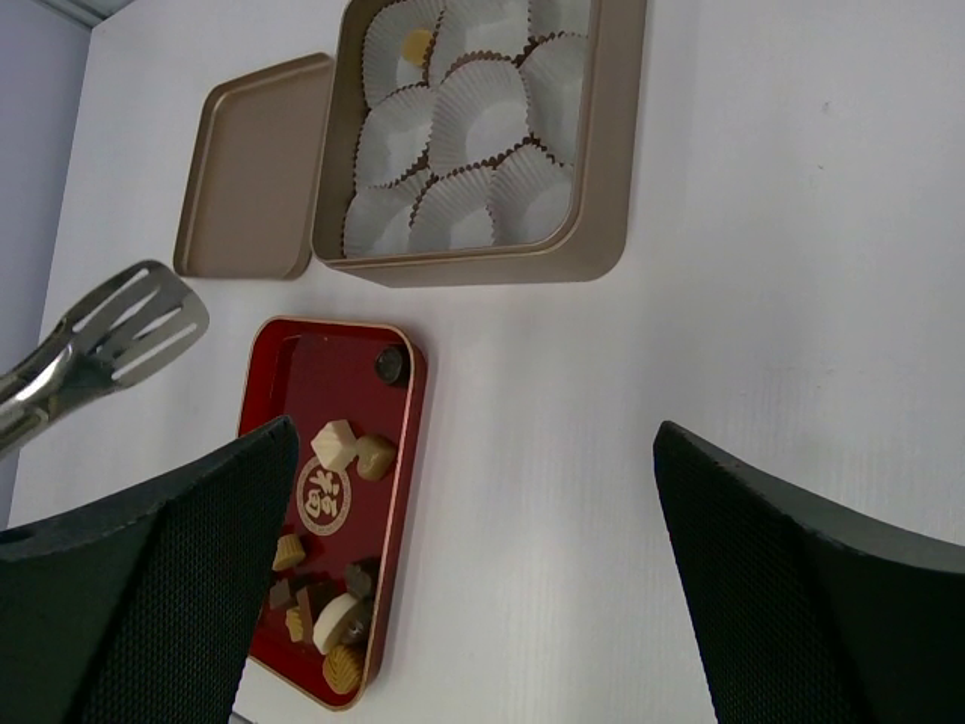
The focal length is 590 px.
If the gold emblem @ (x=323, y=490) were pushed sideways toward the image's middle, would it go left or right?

right

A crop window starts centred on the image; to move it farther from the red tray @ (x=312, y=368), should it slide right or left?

right

